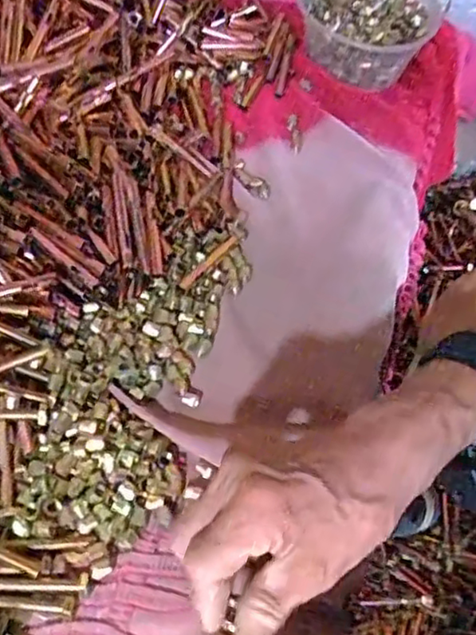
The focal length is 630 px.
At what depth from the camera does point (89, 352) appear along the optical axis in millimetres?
521

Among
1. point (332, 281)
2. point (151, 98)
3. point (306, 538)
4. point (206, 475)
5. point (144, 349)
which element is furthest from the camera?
point (151, 98)

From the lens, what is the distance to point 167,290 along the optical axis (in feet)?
1.87

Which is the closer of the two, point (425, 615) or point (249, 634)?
point (249, 634)

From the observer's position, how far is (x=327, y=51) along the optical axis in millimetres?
734

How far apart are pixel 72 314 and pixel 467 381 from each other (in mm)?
333

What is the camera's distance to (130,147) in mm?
624

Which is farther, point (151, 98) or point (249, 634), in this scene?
point (151, 98)

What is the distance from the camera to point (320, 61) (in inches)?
29.75

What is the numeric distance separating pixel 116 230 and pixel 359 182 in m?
0.27

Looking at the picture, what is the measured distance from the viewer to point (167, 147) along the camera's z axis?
651 millimetres

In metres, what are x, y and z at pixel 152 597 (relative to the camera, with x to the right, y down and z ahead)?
(-0.058, 0.191, 0.425)

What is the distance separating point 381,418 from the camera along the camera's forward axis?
36.0 cm

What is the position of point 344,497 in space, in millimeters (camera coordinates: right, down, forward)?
(53, 89, 314)

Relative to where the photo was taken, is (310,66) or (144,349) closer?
(144,349)

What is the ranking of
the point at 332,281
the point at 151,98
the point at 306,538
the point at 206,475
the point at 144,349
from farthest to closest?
1. the point at 151,98
2. the point at 332,281
3. the point at 144,349
4. the point at 206,475
5. the point at 306,538

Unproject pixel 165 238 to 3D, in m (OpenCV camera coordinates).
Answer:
(-0.068, -0.074, 0.589)

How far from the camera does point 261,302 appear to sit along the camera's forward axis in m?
0.59

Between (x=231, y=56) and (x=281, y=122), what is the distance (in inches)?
4.19

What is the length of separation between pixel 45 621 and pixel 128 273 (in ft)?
0.97

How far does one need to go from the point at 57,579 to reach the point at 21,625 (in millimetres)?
37

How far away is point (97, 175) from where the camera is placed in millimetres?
582

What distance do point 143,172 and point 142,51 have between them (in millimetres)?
200
